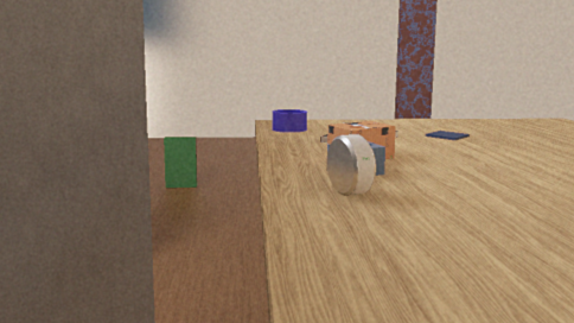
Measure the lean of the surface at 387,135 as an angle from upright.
roughly 0°
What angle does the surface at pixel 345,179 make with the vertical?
roughly 0°
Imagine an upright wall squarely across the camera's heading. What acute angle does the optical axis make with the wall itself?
roughly 77°
